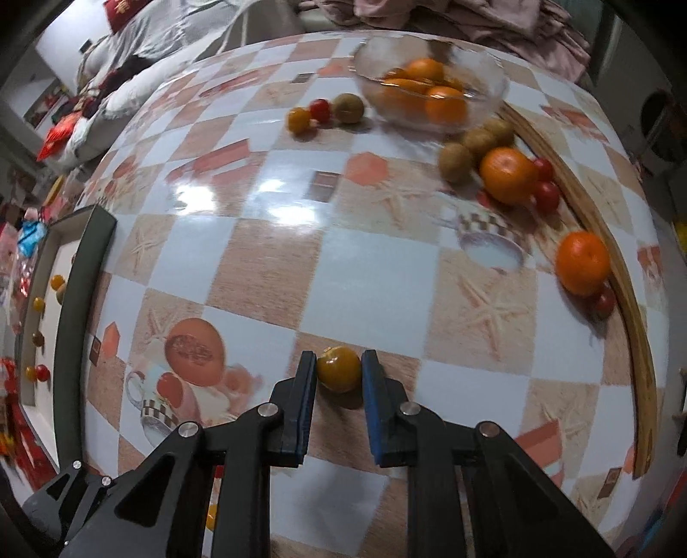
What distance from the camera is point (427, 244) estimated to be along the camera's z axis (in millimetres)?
142

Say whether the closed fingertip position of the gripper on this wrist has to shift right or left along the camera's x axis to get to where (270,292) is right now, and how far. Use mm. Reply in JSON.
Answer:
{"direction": "left", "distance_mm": 40}

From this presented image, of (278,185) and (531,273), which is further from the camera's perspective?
(278,185)

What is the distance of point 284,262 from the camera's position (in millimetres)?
153

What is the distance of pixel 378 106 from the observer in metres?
0.152

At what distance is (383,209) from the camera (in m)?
0.153

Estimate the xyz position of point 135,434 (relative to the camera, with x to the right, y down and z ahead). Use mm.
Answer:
(-155, 108, 136)

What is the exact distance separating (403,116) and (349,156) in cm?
5.0

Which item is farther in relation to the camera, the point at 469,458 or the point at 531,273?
the point at 531,273

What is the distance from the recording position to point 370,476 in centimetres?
11.1

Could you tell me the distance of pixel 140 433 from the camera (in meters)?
0.136

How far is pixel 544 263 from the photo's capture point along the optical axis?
0.127 meters

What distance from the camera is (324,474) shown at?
11.5cm

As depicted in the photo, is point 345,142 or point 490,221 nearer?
point 490,221

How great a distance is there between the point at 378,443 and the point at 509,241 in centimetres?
13.6

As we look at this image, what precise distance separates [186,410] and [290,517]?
3.60 inches

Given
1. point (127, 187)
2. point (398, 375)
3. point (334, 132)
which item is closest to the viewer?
point (398, 375)

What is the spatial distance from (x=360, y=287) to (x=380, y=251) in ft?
0.078

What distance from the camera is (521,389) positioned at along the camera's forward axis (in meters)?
0.110

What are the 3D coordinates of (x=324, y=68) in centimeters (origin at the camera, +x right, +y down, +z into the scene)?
(-1.5, -25.7, 22.0)

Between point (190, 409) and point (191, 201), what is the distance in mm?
159

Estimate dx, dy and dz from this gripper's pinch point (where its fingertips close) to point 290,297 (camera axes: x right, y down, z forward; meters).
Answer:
(-0.027, -0.034, 0.017)

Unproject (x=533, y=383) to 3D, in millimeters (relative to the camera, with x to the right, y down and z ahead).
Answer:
(108, 50, 110)

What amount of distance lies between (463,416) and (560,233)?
0.137 meters

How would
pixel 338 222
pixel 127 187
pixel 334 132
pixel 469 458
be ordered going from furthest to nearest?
pixel 127 187
pixel 334 132
pixel 338 222
pixel 469 458

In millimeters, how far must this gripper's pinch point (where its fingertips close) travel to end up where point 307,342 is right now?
21

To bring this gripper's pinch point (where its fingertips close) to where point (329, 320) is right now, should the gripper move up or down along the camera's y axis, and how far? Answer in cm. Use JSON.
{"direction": "up", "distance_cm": 2.2}
